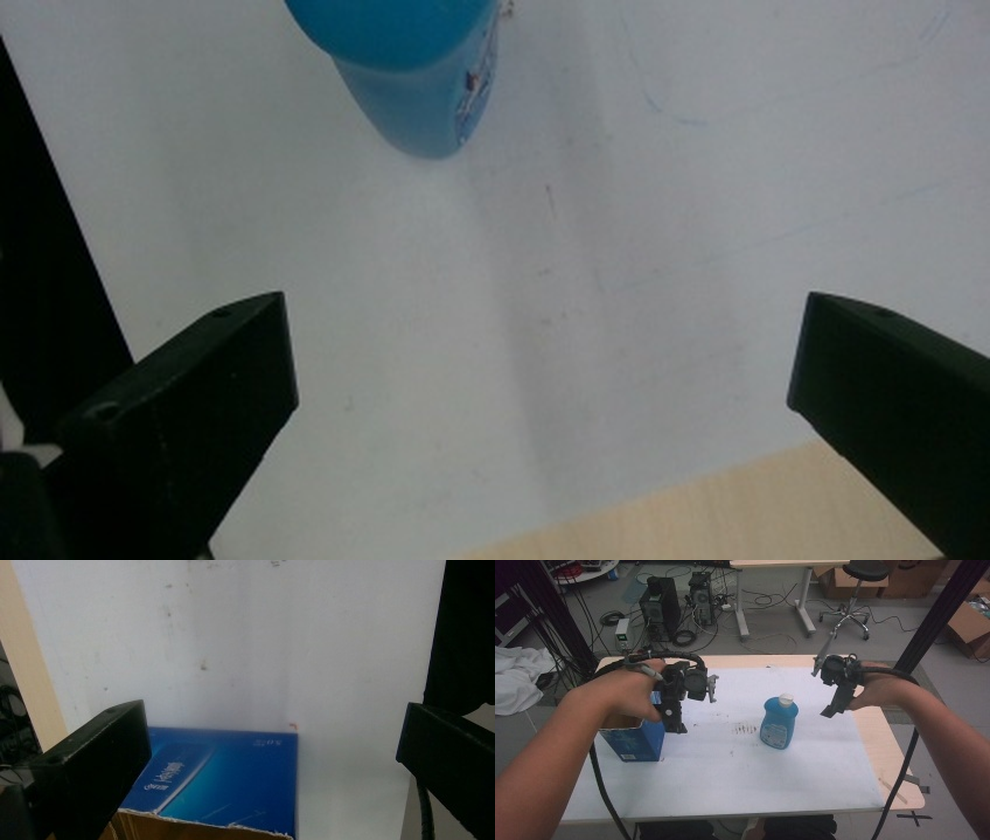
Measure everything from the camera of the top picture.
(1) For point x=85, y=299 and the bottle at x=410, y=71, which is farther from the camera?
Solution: point x=85, y=299
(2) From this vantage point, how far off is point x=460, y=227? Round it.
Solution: approx. 0.27 m
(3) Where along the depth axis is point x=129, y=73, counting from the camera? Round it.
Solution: approx. 0.25 m
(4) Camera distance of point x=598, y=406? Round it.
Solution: approx. 0.28 m
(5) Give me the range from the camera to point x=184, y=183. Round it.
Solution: approx. 0.26 m
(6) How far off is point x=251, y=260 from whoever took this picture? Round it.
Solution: approx. 0.26 m
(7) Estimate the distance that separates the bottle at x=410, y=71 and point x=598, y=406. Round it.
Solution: approx. 0.22 m
